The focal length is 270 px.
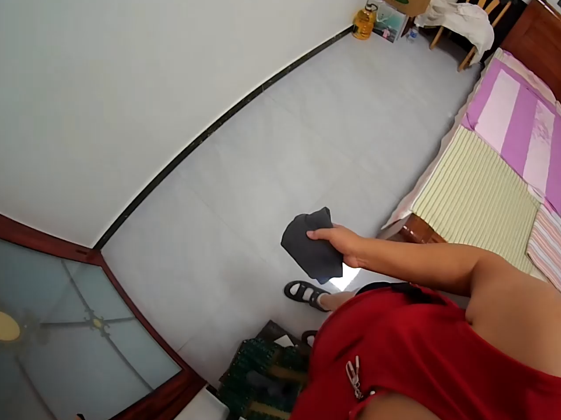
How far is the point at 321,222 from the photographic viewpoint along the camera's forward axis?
0.527m

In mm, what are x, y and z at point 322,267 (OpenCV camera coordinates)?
(81, 115, 523)

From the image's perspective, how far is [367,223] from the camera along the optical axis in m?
1.466

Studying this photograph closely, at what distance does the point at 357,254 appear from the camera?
46.4 cm

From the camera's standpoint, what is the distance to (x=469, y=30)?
141.3 centimetres

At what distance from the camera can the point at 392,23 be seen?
1.756 meters

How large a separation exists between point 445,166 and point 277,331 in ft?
3.934

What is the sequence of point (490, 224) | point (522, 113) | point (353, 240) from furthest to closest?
1. point (522, 113)
2. point (490, 224)
3. point (353, 240)

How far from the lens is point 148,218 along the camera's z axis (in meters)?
1.500

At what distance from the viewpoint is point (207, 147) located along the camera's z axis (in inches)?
63.47

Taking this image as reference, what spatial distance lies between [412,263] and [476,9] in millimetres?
2434

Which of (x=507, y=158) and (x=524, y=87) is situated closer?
(x=507, y=158)

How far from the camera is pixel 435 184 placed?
118.9 cm

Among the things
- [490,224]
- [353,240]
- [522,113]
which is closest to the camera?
[353,240]

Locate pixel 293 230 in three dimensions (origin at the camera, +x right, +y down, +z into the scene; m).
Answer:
(0.027, 0.042, 0.566)

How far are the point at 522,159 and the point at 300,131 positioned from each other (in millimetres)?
1537

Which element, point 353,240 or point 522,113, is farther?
point 522,113

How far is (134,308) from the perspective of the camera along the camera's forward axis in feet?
4.187

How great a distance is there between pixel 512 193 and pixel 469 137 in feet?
1.478

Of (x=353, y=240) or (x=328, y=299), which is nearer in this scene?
(x=353, y=240)

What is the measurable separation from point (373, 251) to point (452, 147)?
3.926 feet

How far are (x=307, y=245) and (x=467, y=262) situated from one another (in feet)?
1.001

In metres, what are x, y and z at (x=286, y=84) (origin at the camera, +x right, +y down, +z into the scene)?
(0.025, -0.872, 1.746)
